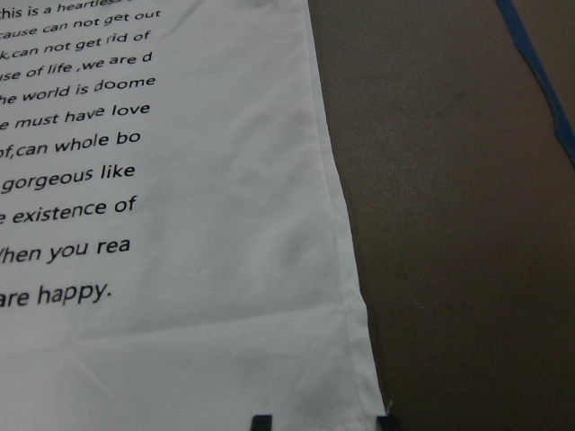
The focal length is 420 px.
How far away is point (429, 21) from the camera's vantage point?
10.35 inches

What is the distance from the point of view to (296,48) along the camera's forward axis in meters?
0.260

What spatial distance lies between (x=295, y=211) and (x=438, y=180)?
0.240 feet

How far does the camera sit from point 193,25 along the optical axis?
281mm

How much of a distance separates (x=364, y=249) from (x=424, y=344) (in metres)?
0.048

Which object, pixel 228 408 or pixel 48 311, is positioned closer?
pixel 228 408

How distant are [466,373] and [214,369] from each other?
10.1cm

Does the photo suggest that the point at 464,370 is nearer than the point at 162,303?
Yes

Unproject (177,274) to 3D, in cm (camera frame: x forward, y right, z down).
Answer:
(19.4, -5.2, 2.8)

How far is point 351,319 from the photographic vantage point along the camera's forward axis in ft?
0.576

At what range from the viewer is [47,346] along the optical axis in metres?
0.183

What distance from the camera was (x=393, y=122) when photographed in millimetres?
226

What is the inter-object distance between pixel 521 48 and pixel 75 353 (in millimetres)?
286

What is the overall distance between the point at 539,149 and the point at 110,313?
0.728ft

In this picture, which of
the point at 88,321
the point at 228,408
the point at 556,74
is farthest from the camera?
the point at 556,74

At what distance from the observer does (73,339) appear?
0.601ft

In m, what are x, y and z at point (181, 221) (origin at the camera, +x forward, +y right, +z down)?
(0.208, -0.053, 0.004)

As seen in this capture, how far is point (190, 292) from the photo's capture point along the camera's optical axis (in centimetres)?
18.9

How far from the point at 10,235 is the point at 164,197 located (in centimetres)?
8.2

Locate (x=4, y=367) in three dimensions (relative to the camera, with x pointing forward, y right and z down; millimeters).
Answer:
(180, -124, 67)

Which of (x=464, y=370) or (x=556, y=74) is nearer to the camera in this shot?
(x=464, y=370)

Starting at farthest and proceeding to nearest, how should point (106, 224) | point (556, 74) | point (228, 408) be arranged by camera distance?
point (556, 74) > point (106, 224) > point (228, 408)

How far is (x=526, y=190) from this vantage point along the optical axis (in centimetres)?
19.9
